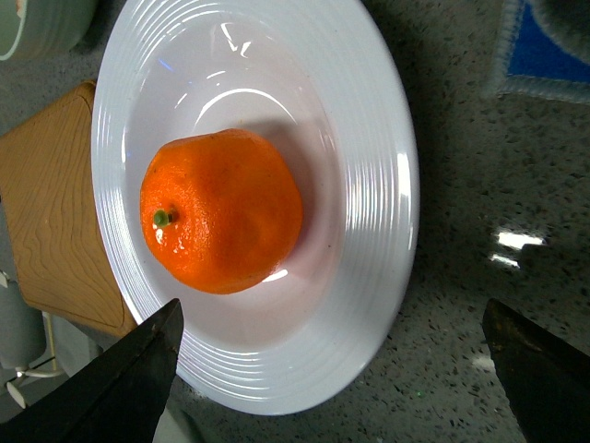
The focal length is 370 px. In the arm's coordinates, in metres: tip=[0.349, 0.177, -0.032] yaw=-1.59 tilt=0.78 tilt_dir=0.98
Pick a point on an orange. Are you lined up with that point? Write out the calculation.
Orange: at (222, 208)
Going straight down, the gripper lands at: (379, 282)
Error right in the picture ≈ -0.052 m
Error up in the picture ≈ 0.024 m
Picture right, in the arm's axes = (cos(yaw), sin(yaw)) = (cos(-1.59), sin(-1.59)) = (-0.019, -1.000)
Picture up, in the arm's axes = (-sin(yaw), cos(yaw)) = (1.000, -0.019)
Move = error right × picture right + error up × picture up = -0.052 × (-0.019, -1.000) + 0.024 × (1.000, -0.019) = (0.025, 0.052) m
Target = tip + move = (0.349, 0.177) + (0.025, 0.052) = (0.374, 0.229) m
Distance to move = √(0.025² + 0.052²) = 0.058 m
Lined up (within 0.02 m)? 0.058 ≥ 0.02, so no
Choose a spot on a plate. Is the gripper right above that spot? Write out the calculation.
Plate: at (300, 73)
Going straight down, the gripper lands at: (379, 282)
Error right in the picture ≈ -0.046 m
Error up in the picture ≈ 0.078 m
Picture right, in the arm's axes = (cos(yaw), sin(yaw)) = (cos(-1.59), sin(-1.59)) = (-0.019, -1.000)
Picture up, in the arm's axes = (-sin(yaw), cos(yaw)) = (1.000, -0.019)
Move = error right × picture right + error up × picture up = -0.046 × (-0.019, -1.000) + 0.078 × (1.000, -0.019) = (0.079, 0.045) m
Target = tip + move = (0.349, 0.177) + (0.079, 0.045) = (0.428, 0.222) m
Distance to move = √(0.079² + 0.045²) = 0.091 m
Lined up (within 0.02 m)? 0.091 ≥ 0.02, so no
